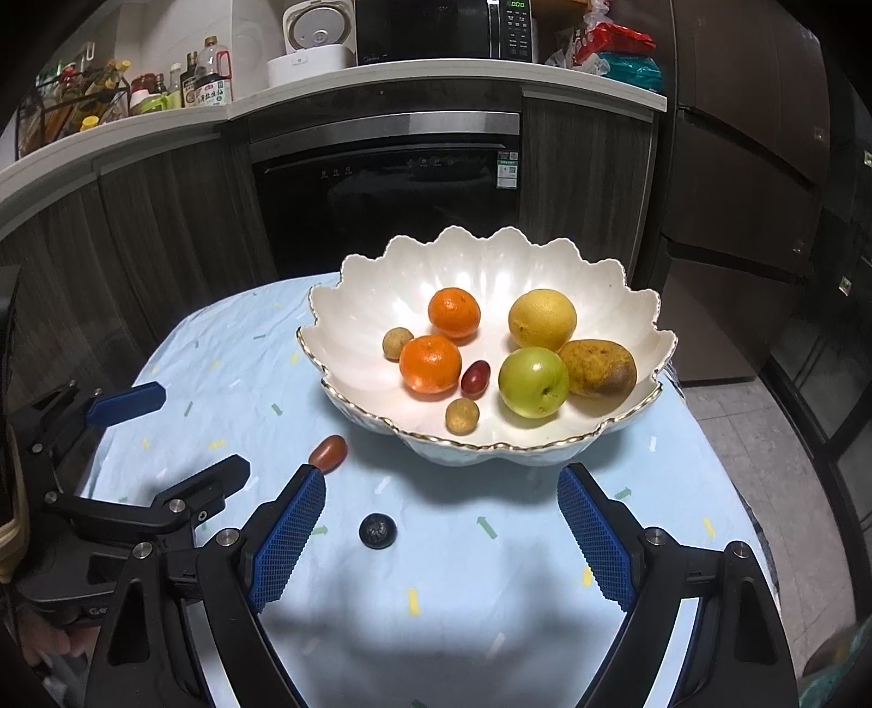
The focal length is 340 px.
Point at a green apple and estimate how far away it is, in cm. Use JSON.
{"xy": [534, 377], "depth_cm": 20.5}
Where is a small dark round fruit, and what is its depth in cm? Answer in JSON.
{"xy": [473, 382], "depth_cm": 24.0}
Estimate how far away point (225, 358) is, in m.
0.303
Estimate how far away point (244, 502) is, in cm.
19.1
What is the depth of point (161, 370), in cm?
28.8
